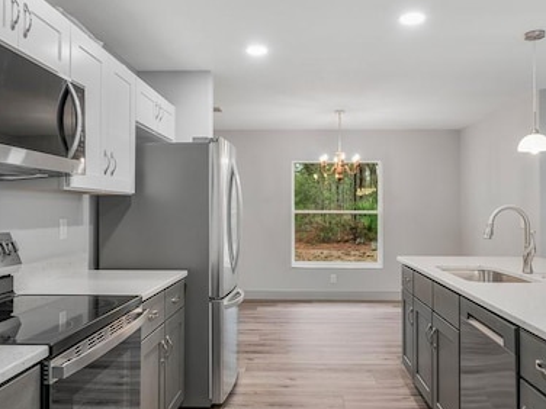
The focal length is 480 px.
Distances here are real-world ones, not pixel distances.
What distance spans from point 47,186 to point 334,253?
5.14 meters

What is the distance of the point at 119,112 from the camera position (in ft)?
9.10

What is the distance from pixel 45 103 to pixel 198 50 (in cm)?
180

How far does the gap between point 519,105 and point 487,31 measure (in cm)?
214

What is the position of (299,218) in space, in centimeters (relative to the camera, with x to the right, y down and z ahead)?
(40, 20, 692)

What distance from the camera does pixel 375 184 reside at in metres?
6.88

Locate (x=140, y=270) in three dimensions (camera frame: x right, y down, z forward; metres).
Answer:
(-0.84, 0.42, 3.05)

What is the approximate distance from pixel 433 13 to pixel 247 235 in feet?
14.8

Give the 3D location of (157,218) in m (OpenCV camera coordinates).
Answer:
(-0.74, 0.09, 3.11)

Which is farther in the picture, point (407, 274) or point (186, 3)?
point (407, 274)

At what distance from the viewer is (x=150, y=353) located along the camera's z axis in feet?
7.66

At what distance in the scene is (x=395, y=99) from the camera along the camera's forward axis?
4.97m

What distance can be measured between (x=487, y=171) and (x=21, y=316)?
5.38 metres

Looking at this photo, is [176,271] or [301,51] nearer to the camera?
[176,271]

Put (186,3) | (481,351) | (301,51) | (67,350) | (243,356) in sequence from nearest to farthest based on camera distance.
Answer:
1. (67,350)
2. (481,351)
3. (186,3)
4. (301,51)
5. (243,356)

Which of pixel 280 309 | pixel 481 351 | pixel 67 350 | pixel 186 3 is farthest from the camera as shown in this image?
pixel 280 309

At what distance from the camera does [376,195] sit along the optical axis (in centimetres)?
688

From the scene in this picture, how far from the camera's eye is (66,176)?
219 cm

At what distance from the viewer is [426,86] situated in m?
4.44

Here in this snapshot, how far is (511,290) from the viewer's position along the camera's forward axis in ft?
6.95

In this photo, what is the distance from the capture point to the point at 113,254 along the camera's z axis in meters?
3.14

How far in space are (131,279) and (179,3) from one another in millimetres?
1558

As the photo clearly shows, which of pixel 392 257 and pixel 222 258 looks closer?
pixel 222 258
